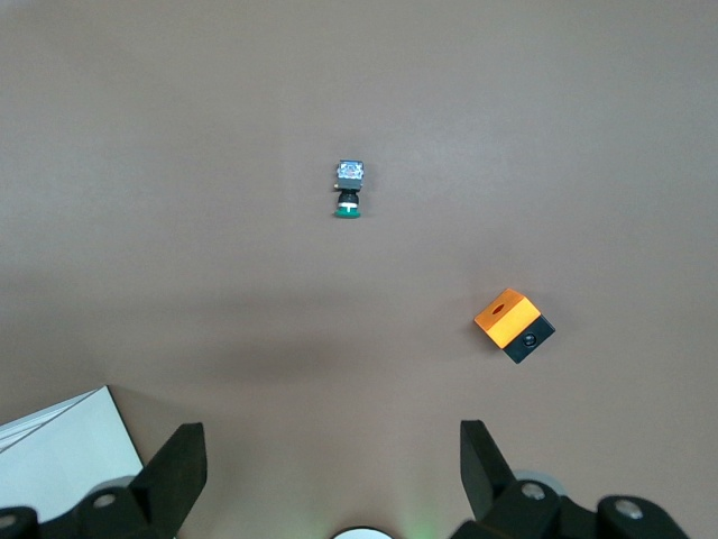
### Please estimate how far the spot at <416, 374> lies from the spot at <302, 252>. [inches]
About 10 inches apart.

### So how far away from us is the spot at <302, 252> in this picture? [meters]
The spot at <302, 252> sits about 0.66 meters away.

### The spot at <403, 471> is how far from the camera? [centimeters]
It's about 70 centimeters away.

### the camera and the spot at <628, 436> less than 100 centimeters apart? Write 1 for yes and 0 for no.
1

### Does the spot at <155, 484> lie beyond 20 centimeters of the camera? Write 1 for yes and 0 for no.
0

